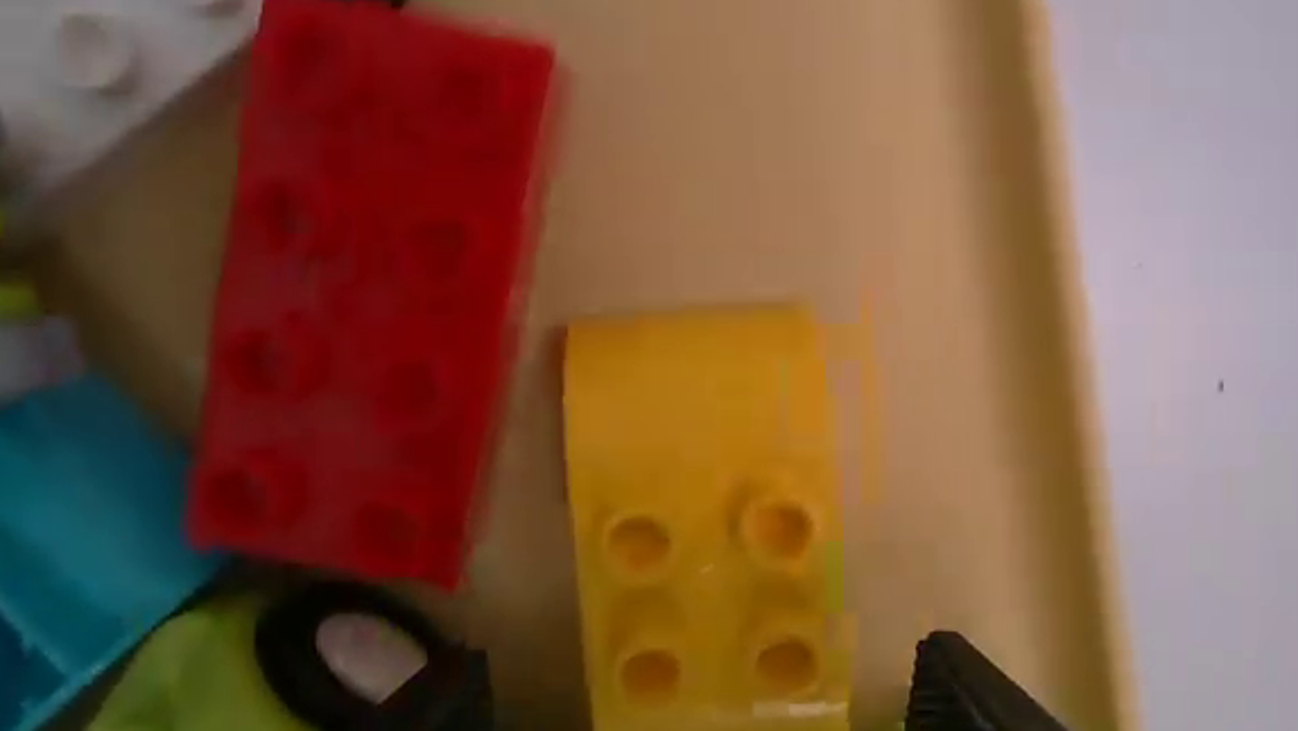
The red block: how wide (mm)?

33 millimeters

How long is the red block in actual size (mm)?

64 millimeters

